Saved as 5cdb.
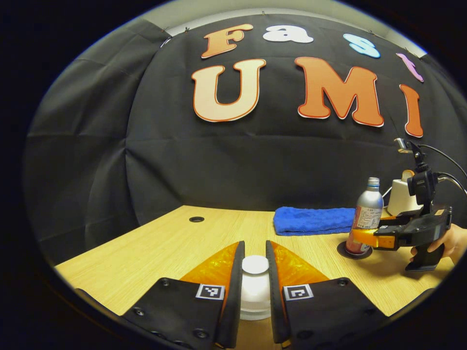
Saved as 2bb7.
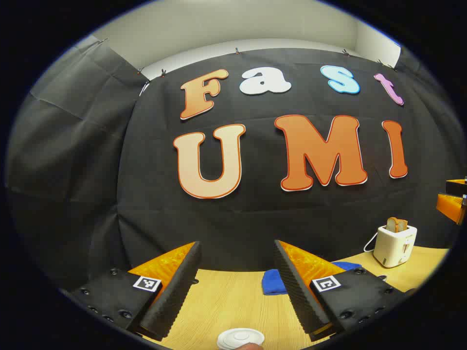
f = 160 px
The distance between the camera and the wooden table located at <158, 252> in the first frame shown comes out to 29.9 centimeters.
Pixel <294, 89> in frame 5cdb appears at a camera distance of 46.4 centimeters.
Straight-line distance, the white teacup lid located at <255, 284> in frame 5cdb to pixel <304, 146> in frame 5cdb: 52.8 centimeters.
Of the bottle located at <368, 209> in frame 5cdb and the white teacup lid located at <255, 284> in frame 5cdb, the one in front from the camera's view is the white teacup lid.
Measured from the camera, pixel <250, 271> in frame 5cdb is 8.8 centimeters away.
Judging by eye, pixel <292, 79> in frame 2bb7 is 57.0 centimeters from the camera.
